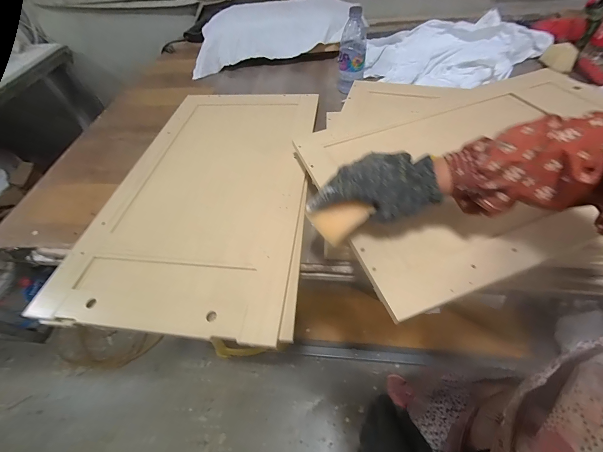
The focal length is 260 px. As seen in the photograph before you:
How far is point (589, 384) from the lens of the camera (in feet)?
0.651

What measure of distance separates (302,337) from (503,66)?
1131 millimetres

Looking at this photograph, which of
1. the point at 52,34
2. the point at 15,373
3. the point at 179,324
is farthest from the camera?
the point at 52,34

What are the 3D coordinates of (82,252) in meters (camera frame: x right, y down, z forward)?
(-0.377, 0.045, 0.445)

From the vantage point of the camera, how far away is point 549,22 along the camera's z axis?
0.759 metres

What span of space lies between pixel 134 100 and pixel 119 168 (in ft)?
1.074

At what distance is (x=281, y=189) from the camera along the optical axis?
50.1cm

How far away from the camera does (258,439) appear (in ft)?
3.129

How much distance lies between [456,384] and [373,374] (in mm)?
554

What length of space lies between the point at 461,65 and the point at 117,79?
5.322ft

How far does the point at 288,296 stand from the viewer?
0.381 meters

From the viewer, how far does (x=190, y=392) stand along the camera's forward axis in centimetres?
102.3

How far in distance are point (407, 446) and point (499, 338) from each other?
1053 mm

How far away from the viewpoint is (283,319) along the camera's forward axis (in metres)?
0.363

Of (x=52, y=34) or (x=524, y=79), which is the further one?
(x=52, y=34)

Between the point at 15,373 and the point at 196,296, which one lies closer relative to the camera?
the point at 196,296

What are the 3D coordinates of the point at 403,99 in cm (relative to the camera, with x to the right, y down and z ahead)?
(24.0, -29.8, 60.7)

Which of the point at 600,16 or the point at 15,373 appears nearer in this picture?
the point at 600,16

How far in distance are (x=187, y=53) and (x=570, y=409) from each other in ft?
4.436

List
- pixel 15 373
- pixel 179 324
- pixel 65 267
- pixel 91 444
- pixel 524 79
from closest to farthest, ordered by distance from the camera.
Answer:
pixel 179 324
pixel 65 267
pixel 524 79
pixel 91 444
pixel 15 373

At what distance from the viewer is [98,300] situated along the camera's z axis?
38.6 centimetres

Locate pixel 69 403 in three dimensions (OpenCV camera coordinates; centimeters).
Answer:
(-91.8, 70.2, 102.1)

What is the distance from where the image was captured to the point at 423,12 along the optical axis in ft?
3.367
